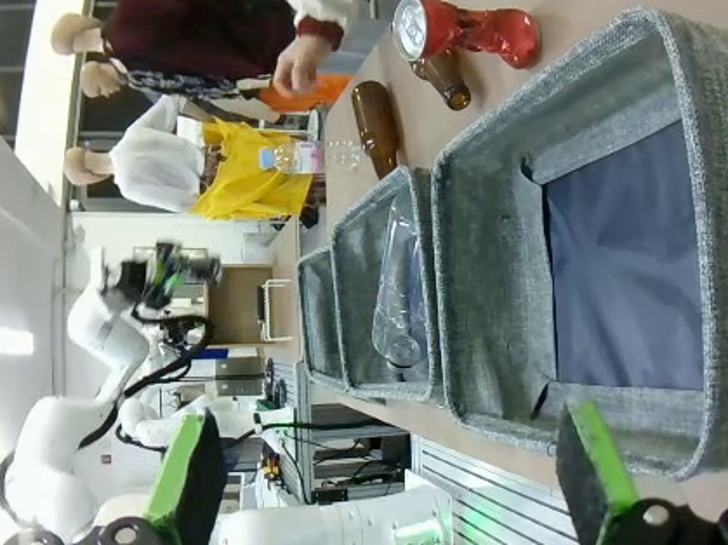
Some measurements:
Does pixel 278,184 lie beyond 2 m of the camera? Yes.
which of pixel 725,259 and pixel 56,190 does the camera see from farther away Pixel 56,190 is farther.
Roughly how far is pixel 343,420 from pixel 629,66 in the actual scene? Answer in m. Close to 2.36 m.
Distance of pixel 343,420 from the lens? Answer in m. Approximately 2.54 m.
